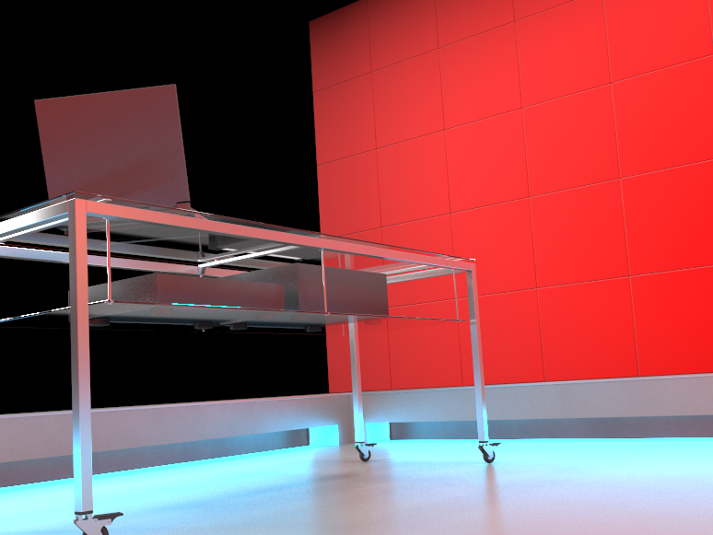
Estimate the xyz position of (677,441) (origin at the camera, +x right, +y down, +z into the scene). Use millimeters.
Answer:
(1236, 671, 3133)

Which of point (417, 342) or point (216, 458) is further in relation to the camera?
point (417, 342)

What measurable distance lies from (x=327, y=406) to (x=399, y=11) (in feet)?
8.42

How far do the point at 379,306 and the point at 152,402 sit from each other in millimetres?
1970

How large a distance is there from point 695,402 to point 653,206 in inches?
50.0

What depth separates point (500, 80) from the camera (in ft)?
15.2

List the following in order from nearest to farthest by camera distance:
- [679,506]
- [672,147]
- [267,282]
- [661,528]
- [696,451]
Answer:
[661,528] → [679,506] → [267,282] → [696,451] → [672,147]

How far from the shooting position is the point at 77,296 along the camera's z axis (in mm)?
1564

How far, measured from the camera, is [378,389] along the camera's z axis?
4.98 meters

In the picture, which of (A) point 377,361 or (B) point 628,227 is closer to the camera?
(B) point 628,227

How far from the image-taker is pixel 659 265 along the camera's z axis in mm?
4002

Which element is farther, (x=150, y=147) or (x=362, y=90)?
(x=362, y=90)

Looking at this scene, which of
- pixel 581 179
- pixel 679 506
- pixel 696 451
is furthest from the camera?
pixel 581 179

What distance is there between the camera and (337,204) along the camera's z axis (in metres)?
5.30

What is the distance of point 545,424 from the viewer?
12.0 ft

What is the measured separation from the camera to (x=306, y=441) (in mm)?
4102

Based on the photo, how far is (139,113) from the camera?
186cm

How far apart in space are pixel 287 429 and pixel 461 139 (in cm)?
203

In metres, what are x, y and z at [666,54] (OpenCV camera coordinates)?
(1.52, -1.04, 4.07)

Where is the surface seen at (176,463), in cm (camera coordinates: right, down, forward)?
(-77, 84, 344)

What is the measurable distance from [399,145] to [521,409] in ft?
6.84

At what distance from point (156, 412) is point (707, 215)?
8.75 feet

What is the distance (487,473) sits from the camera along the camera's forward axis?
7.92 ft
